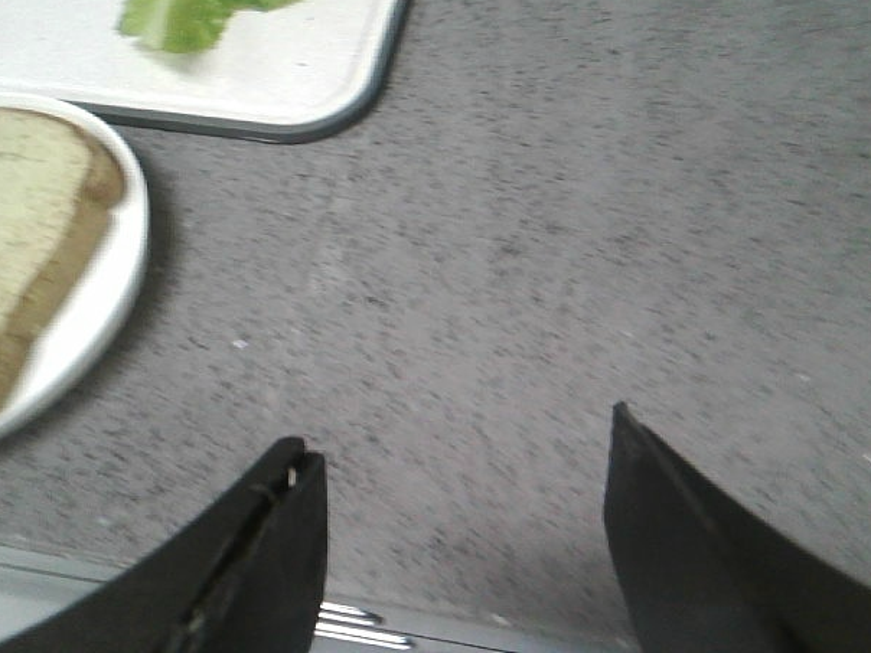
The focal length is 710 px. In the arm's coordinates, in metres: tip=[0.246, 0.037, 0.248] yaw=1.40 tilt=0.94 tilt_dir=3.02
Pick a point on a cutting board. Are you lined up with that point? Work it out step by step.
Cutting board: at (290, 72)
Spot straight below the gripper: (495, 620)
Gap right in the picture ≈ -0.092 m
Gap up in the picture ≈ 0.251 m
Picture right, in the arm's axes = (cos(yaw), sin(yaw)) = (cos(1.40), sin(1.40)) = (0.170, 0.985)
Picture up, in the arm's axes = (-sin(yaw), cos(yaw)) = (-0.985, 0.170)
Move = gap right * picture right + gap up * picture up = -0.092 * (0.170, 0.985) + 0.251 * (-0.985, 0.170) = (-0.263, -0.048) m
Target = tip + move = (0.246, 0.037) + (-0.263, -0.048) = (-0.017, -0.011) m
Length of the move = sqrt((-0.263)^2 + (-0.048)^2) = 0.267 m
Lined up (within 0.02 m)? 0.267 >= 0.02, so no
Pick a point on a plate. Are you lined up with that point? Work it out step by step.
Plate: at (95, 307)
Spot straight below the gripper: (495, 620)
Gap right in the picture ≈ -0.158 m
Gap up in the picture ≈ 0.119 m
Picture right, in the arm's axes = (cos(yaw), sin(yaw)) = (cos(1.40), sin(1.40)) = (0.170, 0.985)
Picture up, in the arm's axes = (-sin(yaw), cos(yaw)) = (-0.985, 0.170)
Move = gap right * picture right + gap up * picture up = -0.158 * (0.170, 0.985) + 0.119 * (-0.985, 0.170) = (-0.144, -0.135) m
Target = tip + move = (0.246, 0.037) + (-0.144, -0.135) = (0.102, -0.098) m
Length of the move = sqrt((-0.144)^2 + (-0.135)^2) = 0.197 m
Lined up (within 0.02 m)? 0.197 >= 0.02, so no
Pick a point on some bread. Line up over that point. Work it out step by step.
Bread: at (56, 180)
Spot straight below the gripper: (495, 620)
Gap right in the picture ≈ -0.179 m
Gap up in the picture ≈ 0.170 m
Picture right, in the arm's axes = (cos(yaw), sin(yaw)) = (cos(1.40), sin(1.40)) = (0.170, 0.985)
Picture up, in the arm's axes = (-sin(yaw), cos(yaw)) = (-0.985, 0.170)
Move = gap right * picture right + gap up * picture up = -0.179 * (0.170, 0.985) + 0.170 * (-0.985, 0.170) = (-0.198, -0.147) m
Target = tip + move = (0.246, 0.037) + (-0.198, -0.147) = (0.048, -0.110) m
Length of the move = sqrt((-0.198)^2 + (-0.147)^2) = 0.247 m
Lined up before moving (within 0.02 m)? 0.247 >= 0.02, so no
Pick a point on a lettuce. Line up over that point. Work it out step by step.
Lettuce: at (182, 5)
Spot straight below the gripper: (495, 620)
Gap right in the picture ≈ -0.145 m
Gap up in the picture ≈ 0.282 m
Picture right, in the arm's axes = (cos(yaw), sin(yaw)) = (cos(1.40), sin(1.40)) = (0.170, 0.985)
Picture up, in the arm's axes = (-sin(yaw), cos(yaw)) = (-0.985, 0.170)
Move = gap right * picture right + gap up * picture up = -0.145 * (0.170, 0.985) + 0.282 * (-0.985, 0.170) = (-0.302, -0.095) m
Target = tip + move = (0.246, 0.037) + (-0.302, -0.095) = (-0.056, -0.058) m
Length of the move = sqrt((-0.302)^2 + (-0.095)^2) = 0.317 m
Lined up before moving (within 0.02 m)? 0.317 >= 0.02, so no
